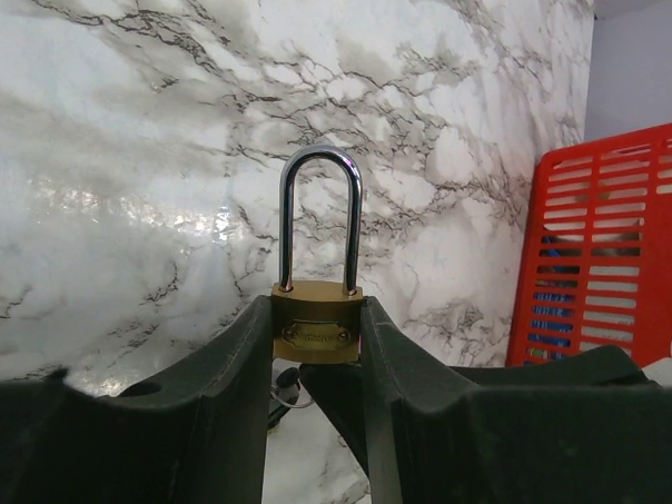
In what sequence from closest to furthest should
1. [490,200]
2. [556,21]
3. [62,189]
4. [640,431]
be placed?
[640,431] → [62,189] → [490,200] → [556,21]

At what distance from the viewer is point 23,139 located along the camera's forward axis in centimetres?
14.0

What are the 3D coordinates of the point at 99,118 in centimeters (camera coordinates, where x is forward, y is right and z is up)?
(15.7, -8.6, 4.8)

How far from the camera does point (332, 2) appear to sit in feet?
0.796

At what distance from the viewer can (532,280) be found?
0.456 m

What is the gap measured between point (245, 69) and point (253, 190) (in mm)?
56

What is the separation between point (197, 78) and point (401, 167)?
0.155m

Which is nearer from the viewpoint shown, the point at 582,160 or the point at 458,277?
the point at 458,277

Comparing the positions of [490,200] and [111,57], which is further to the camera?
[490,200]

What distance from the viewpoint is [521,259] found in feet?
1.560

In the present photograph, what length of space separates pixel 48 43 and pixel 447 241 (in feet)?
0.937

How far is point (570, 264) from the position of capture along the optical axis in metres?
0.431

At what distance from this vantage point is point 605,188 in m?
0.428

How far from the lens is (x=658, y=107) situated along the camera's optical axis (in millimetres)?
638

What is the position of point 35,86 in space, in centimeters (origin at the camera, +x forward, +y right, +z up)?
(14.2, -9.9, 5.4)

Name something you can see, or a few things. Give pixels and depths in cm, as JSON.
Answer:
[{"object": "small brass padlock", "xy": [317, 335], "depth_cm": 10.8}, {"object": "marble table", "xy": [111, 148], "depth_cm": 16.1}]

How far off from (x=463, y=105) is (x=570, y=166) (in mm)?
176

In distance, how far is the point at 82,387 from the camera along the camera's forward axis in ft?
0.514
